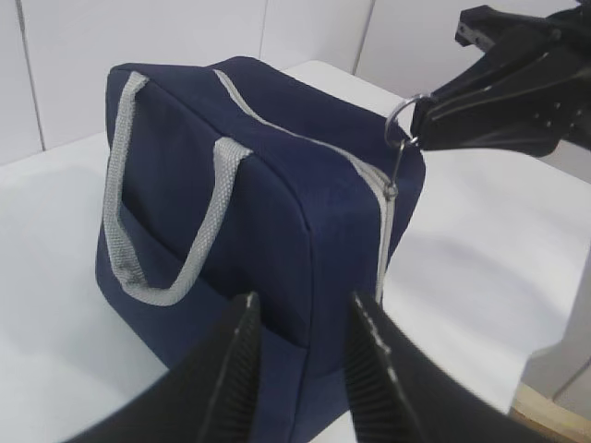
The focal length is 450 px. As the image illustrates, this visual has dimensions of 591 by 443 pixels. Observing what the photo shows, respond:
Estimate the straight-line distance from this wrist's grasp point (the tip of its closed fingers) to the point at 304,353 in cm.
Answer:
13.3

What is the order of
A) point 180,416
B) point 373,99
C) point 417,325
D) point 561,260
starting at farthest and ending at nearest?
point 373,99, point 561,260, point 417,325, point 180,416

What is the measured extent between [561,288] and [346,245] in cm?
47.4

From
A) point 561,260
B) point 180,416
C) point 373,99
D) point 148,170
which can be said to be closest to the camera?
point 180,416

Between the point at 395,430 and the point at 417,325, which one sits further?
the point at 417,325

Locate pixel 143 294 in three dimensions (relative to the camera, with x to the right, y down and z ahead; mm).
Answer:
(-96, 55, 286)

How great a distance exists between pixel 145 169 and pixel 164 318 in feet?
0.373

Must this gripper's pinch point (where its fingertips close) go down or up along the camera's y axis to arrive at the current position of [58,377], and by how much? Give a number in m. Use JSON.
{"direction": "down", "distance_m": 0.092}

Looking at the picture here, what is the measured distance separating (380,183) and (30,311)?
1.031ft

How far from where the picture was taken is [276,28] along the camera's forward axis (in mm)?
830

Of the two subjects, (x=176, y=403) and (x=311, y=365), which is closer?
(x=176, y=403)

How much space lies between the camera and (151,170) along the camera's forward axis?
0.291 metres

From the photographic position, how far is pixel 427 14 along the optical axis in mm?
1057

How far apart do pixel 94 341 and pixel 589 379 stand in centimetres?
110.5

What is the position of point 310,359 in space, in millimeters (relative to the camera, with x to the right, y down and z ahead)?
(8, 83, 248)

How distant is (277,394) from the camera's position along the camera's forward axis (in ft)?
0.889

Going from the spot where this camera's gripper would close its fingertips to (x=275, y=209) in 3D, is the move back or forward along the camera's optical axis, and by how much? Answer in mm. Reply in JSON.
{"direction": "forward", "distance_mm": 101}

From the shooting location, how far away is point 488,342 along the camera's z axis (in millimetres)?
480

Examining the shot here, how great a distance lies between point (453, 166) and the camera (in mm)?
775

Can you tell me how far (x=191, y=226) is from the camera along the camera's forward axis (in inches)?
10.94

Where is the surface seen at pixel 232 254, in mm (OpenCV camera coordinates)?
(-36, 27, 258)

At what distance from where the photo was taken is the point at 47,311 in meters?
0.383

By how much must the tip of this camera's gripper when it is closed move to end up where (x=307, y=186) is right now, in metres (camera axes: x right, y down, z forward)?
(0.002, -0.045, 0.098)

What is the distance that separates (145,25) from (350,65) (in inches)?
27.26

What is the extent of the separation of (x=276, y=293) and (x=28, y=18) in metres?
0.416

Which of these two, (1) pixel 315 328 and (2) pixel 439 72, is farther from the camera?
(2) pixel 439 72

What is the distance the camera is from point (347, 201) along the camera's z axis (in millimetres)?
224
